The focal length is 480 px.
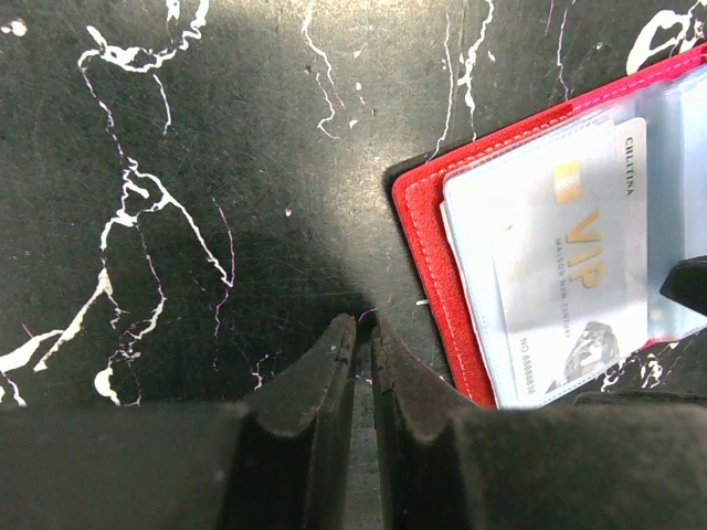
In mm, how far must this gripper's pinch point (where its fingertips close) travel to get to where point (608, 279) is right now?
82

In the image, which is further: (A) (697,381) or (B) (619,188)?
(A) (697,381)

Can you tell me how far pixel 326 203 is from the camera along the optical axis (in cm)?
13.3

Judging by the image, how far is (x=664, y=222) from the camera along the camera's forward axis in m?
0.148

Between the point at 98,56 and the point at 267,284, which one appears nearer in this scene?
the point at 98,56

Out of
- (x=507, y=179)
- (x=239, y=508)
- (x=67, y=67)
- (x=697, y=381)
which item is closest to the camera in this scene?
(x=239, y=508)

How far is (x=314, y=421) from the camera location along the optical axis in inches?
2.83

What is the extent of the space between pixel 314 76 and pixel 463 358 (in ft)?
0.315

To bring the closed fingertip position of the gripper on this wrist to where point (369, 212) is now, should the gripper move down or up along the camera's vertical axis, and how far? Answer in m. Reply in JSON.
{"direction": "up", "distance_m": 0.034}

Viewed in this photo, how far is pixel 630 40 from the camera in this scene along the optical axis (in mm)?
133

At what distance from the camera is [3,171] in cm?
11.2

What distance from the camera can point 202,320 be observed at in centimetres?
13.8

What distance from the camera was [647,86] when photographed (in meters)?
0.136

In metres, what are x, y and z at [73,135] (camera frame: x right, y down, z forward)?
(-0.065, -0.030, 0.113)

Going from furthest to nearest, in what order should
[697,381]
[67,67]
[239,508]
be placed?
[697,381], [67,67], [239,508]

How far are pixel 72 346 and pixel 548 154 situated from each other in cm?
14.3

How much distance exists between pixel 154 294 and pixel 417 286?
0.251 feet

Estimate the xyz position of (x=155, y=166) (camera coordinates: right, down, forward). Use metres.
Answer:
(-0.049, -0.024, 0.119)

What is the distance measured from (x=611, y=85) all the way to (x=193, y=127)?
117 mm

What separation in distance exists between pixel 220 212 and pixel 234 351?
0.143 feet

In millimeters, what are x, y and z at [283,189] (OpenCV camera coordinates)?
(-19, -20, 128)

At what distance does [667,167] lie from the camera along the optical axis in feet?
0.462

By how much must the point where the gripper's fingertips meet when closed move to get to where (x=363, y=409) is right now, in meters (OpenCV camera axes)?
(0.002, 0.031, 0.016)

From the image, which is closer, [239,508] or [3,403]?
[239,508]

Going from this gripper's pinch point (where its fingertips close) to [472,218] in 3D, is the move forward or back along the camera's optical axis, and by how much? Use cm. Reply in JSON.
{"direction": "back", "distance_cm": 1.9}

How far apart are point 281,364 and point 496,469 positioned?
0.125 m

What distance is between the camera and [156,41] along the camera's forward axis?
109 mm
